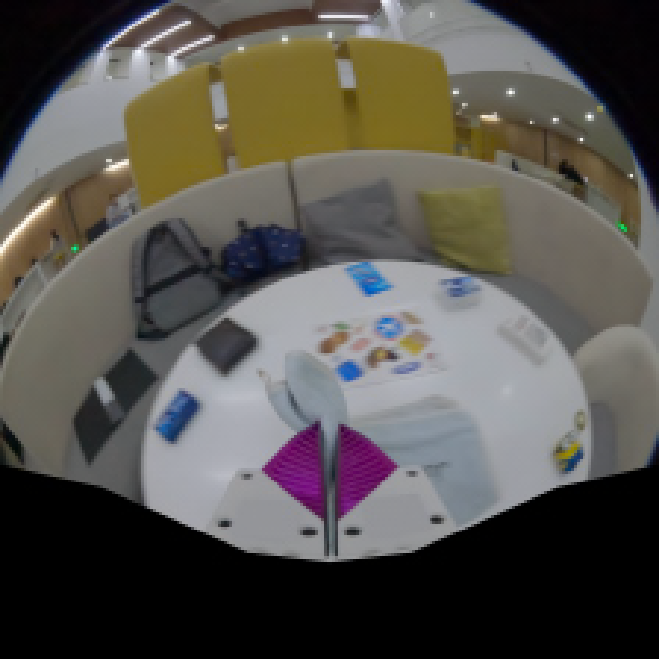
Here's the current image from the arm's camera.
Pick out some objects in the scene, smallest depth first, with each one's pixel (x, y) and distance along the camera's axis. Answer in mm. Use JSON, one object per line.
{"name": "blue snack packet", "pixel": [175, 419], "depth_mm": 347}
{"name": "colorful sticker sheet", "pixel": [389, 345], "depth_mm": 438}
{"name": "black wallet", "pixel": [225, 345], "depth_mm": 452}
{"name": "blue snack packet", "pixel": [369, 280], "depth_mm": 578}
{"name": "gray backpack", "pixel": [175, 280], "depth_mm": 912}
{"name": "yellow pillow", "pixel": [469, 228], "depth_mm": 932}
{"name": "gray pillow", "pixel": [354, 225], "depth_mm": 1014}
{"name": "dark blue bag", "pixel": [263, 251], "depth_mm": 1030}

